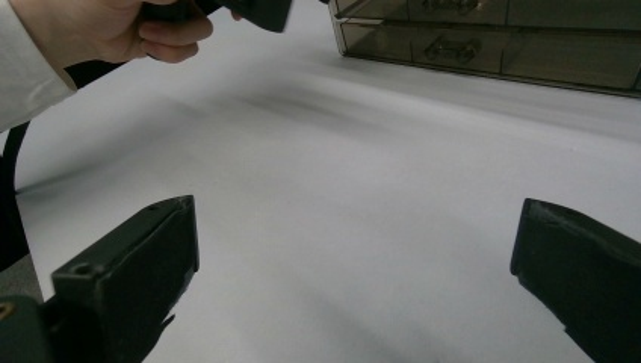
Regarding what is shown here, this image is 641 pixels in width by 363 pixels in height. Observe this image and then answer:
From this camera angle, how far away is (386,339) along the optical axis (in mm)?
138

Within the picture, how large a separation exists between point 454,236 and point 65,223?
0.989 ft

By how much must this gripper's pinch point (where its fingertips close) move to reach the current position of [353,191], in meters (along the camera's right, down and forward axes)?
(0.011, -0.001, 0.088)

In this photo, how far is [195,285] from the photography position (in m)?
0.189

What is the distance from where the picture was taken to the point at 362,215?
7.32 inches

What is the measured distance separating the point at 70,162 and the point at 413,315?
0.381m

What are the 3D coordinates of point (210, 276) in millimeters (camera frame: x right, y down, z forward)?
(-63, 55, 190)

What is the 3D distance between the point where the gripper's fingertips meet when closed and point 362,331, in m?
0.067

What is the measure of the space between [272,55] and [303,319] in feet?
1.028

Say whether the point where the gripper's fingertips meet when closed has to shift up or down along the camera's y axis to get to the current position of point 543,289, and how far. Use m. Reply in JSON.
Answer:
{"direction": "down", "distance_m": 0.018}

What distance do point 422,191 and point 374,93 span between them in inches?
4.40

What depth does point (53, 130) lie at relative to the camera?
16.94 inches

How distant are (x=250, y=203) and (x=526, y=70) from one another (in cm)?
20.5

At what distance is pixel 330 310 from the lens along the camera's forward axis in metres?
0.154

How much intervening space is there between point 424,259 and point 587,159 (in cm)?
9.9

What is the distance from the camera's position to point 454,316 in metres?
0.136

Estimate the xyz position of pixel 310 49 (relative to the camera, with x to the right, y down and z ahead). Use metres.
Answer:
(-0.010, -0.146, 0.362)

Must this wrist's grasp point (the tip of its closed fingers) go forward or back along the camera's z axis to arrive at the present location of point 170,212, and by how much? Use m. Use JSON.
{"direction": "back", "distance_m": 0.035}

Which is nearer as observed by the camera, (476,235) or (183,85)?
(476,235)

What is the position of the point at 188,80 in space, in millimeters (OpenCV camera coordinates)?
(-164, -125, 408)

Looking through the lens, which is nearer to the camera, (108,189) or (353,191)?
(353,191)

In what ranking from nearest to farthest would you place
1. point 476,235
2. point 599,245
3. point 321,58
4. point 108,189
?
point 599,245, point 476,235, point 108,189, point 321,58

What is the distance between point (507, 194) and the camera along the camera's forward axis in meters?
0.166

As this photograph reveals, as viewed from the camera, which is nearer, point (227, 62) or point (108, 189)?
point (108, 189)

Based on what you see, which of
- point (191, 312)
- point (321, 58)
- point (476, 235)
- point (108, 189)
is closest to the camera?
point (476, 235)

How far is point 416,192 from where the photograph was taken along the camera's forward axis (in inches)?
7.28

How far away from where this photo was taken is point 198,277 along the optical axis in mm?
192
